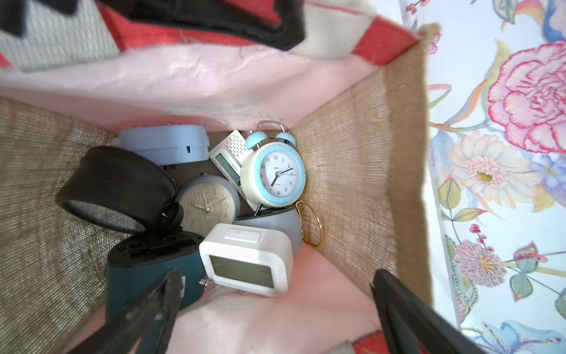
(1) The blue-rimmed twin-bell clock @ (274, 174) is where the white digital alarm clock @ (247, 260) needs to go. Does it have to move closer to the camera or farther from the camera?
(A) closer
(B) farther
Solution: (B)
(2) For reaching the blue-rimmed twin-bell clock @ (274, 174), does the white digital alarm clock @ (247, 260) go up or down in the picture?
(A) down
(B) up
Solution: (B)
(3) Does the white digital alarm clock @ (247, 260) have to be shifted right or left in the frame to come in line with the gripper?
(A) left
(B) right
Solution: (B)
